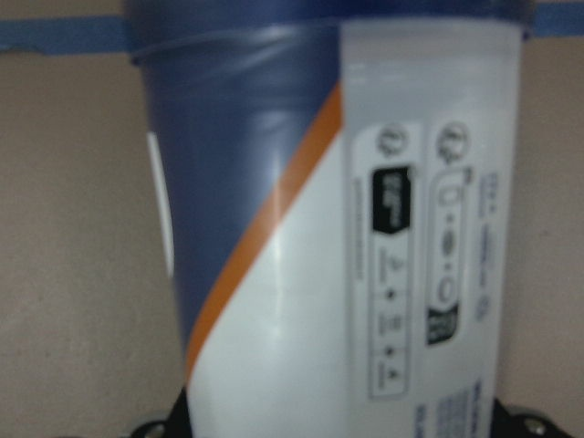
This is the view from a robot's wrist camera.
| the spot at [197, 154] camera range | 8.8 cm |
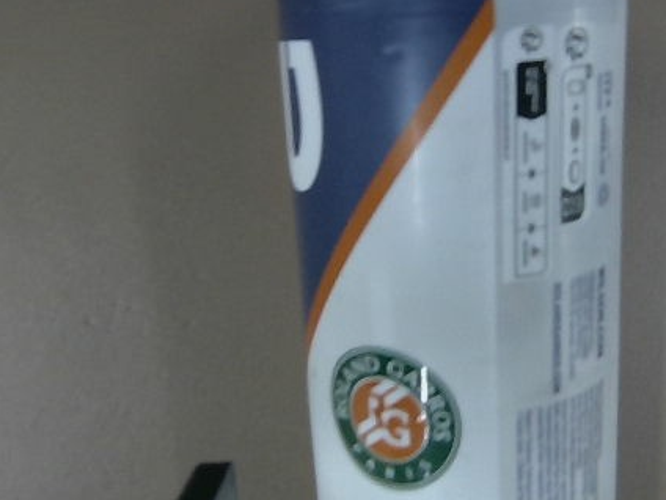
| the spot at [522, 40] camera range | 12.3 cm |
